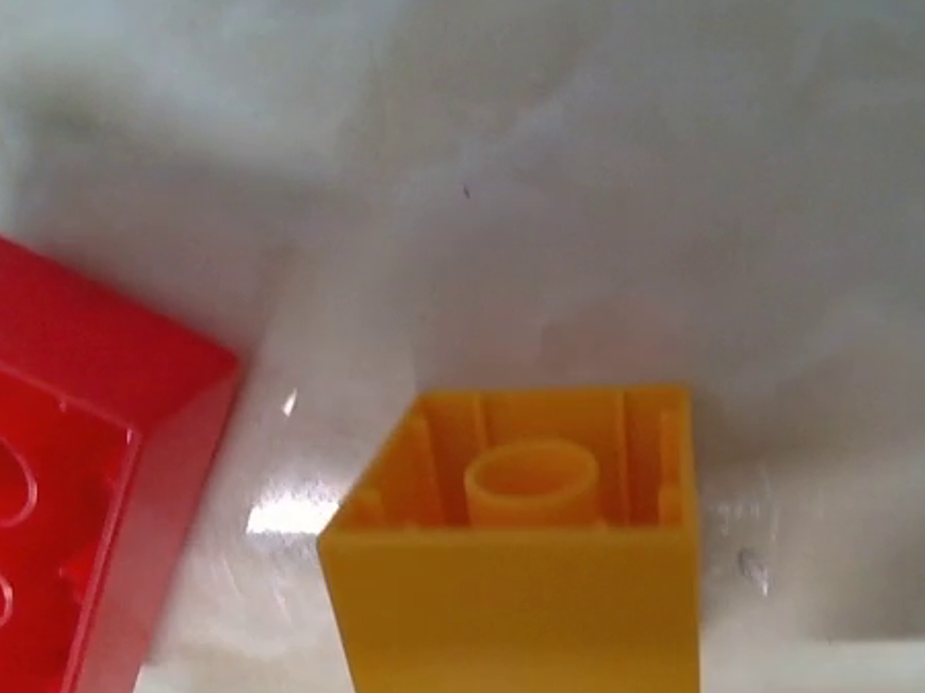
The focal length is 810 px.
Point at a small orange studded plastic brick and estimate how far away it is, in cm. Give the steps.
Position in the image: (507, 556)
Opposite edges: (340, 624), (697, 619)
Apparent size = √((697 − 340)² + (624 − 619)²) = 357 px
Physical size ≈ 3.1 cm
Distance from the camera = focal length × physical size / apparent size = 810 × 3.1 / 357 = 7.0 cm
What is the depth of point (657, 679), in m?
0.069
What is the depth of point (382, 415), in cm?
9.6
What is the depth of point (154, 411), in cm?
7.6
